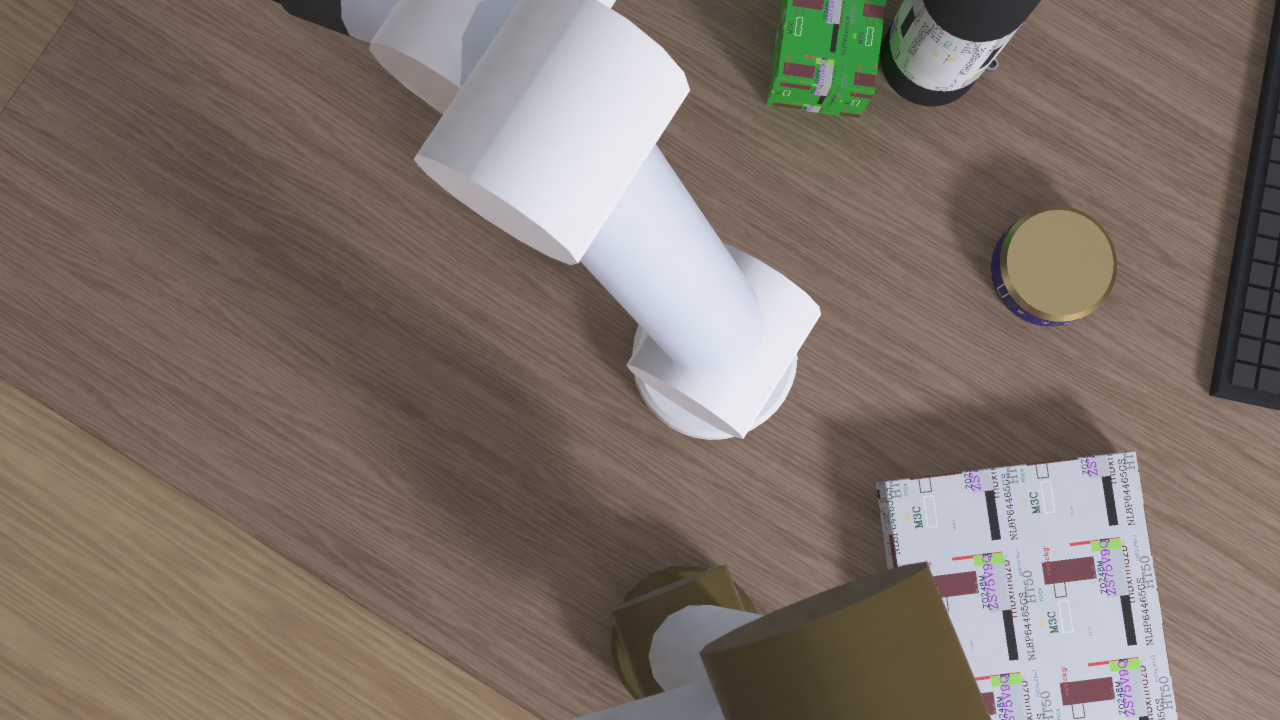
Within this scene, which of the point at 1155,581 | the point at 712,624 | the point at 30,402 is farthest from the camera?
the point at 30,402

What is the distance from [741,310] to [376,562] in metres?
0.358

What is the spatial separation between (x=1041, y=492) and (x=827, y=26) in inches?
14.25

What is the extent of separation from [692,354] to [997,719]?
1.173 ft

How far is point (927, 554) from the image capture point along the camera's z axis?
1.051 m

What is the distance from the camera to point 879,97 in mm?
1126

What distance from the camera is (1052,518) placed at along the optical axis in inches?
41.54

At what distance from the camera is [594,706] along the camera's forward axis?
1072 mm

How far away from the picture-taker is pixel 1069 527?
105.5cm

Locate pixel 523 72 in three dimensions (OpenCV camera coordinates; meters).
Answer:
(-0.051, -0.126, 0.657)

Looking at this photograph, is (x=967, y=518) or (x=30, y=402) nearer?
(x=967, y=518)

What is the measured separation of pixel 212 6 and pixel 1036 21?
0.621m

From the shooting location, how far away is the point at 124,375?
3.588 ft

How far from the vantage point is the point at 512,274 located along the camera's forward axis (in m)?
1.106

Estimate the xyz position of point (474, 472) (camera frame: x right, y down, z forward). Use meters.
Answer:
(-0.120, 0.082, 1.090)

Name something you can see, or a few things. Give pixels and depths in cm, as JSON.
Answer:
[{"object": "can", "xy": [1054, 266], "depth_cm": 107.8}]

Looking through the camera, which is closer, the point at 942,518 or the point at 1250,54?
the point at 942,518

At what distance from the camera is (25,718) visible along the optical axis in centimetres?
173.3
